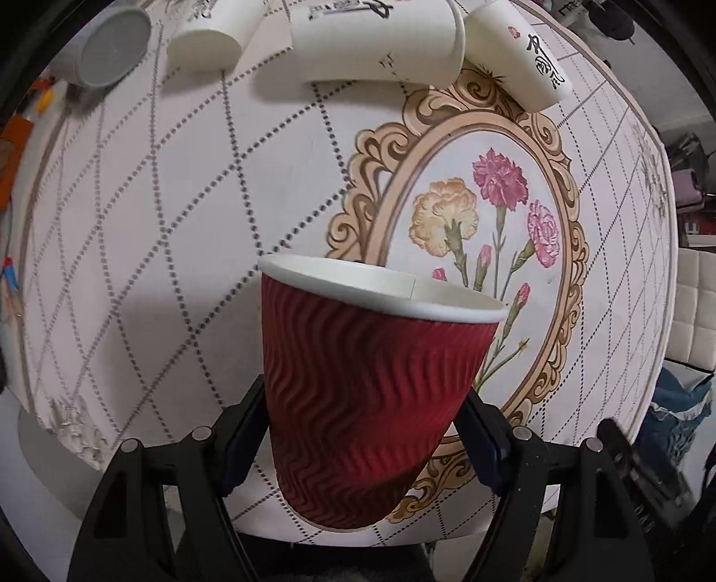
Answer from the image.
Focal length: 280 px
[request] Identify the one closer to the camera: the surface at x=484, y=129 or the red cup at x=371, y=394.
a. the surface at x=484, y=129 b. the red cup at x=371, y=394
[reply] b
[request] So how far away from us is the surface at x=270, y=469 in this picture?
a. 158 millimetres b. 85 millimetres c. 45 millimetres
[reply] a
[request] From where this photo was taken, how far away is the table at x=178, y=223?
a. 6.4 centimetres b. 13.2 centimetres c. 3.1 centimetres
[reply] b
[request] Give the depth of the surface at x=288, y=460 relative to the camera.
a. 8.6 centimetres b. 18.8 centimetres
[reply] a
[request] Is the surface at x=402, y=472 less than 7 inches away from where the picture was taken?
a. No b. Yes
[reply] b
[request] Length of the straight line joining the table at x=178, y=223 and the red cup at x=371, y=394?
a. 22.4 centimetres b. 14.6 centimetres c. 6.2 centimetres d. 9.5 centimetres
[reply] b
